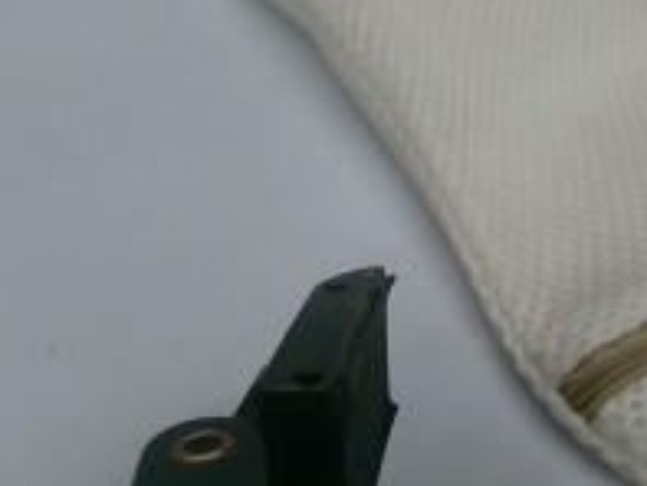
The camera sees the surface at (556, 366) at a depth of 0.165 m.
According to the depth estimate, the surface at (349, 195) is 0.203 m from the camera.
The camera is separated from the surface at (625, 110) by 0.211 m.
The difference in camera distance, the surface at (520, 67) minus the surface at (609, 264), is 0.045 m.
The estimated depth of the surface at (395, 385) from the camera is 0.171 m.
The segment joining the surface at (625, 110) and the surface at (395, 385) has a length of 0.115 m.
